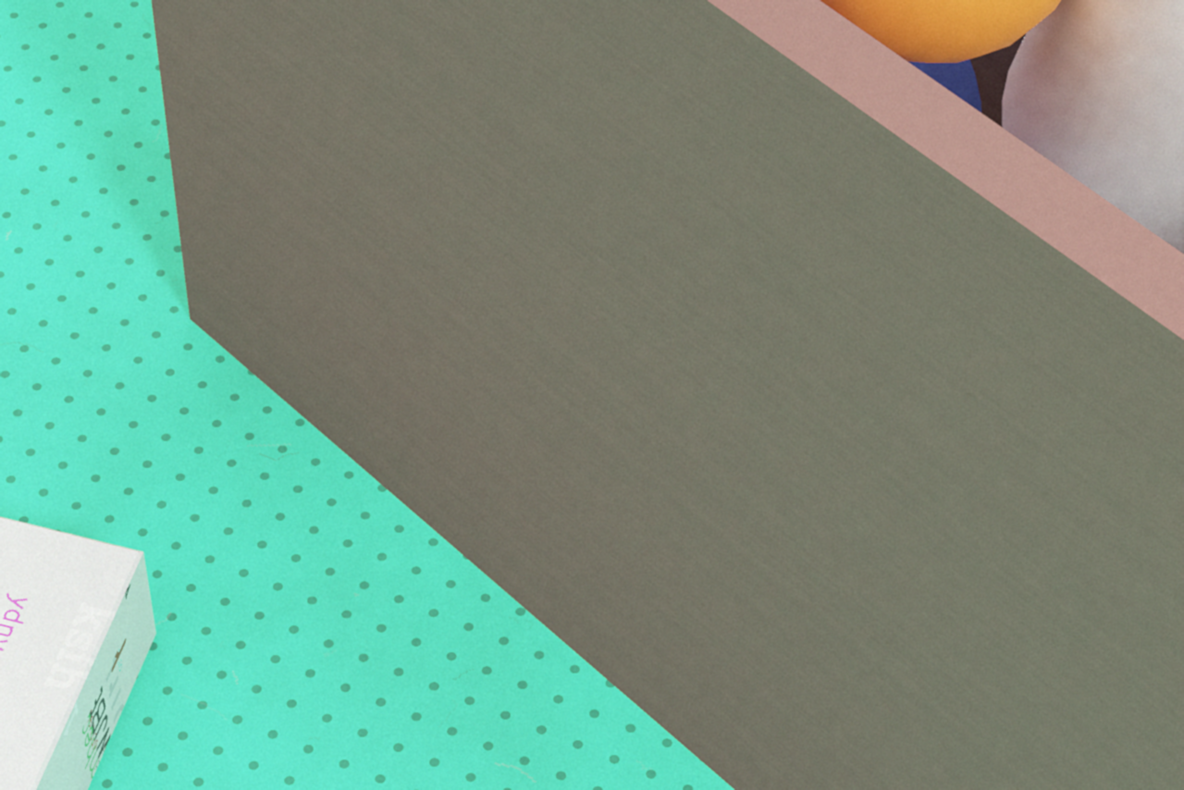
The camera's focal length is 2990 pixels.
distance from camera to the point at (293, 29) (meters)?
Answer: 0.605 metres.
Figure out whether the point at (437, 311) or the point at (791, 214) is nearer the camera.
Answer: The point at (791, 214).
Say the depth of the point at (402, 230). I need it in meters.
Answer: 0.620 metres.
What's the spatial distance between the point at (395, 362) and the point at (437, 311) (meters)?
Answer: 0.033 metres.
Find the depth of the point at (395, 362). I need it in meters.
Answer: 0.658 metres.
